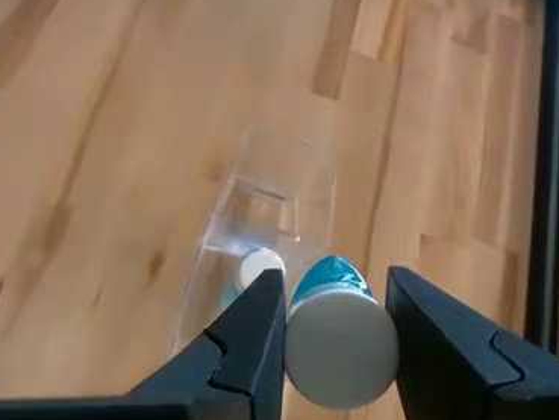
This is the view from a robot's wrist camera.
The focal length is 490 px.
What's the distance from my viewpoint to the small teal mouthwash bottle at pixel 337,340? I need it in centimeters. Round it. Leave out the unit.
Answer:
9
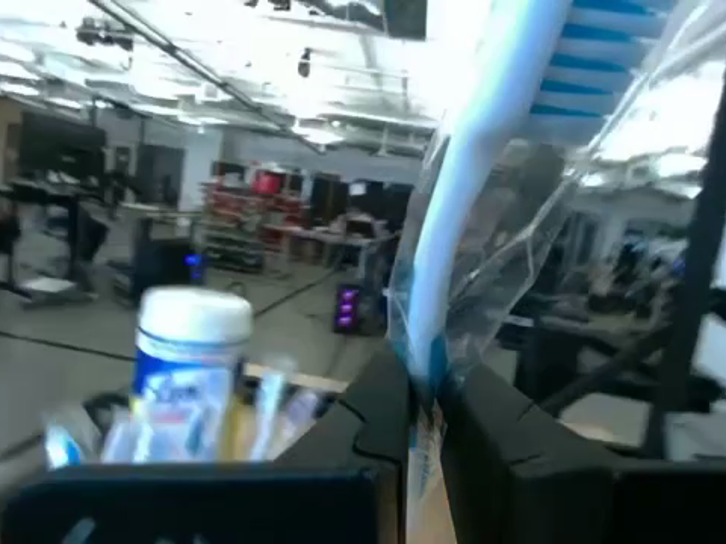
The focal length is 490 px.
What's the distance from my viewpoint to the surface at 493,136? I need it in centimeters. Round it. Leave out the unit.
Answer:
8
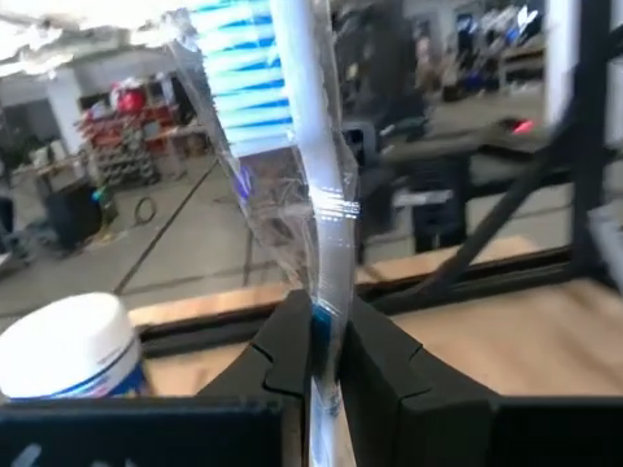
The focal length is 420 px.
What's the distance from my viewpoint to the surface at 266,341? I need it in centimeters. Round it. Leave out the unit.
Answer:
8
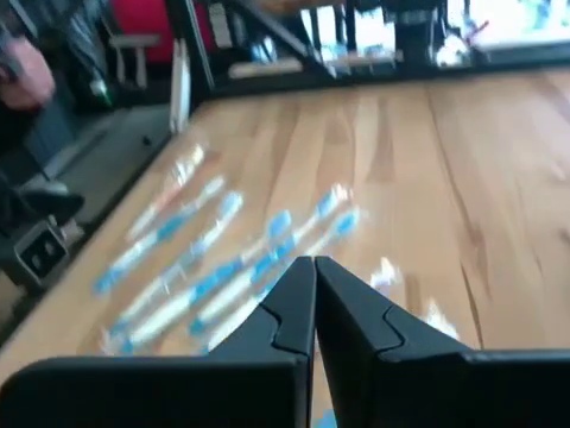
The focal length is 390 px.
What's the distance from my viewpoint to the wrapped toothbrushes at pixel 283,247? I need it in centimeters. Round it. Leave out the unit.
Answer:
35
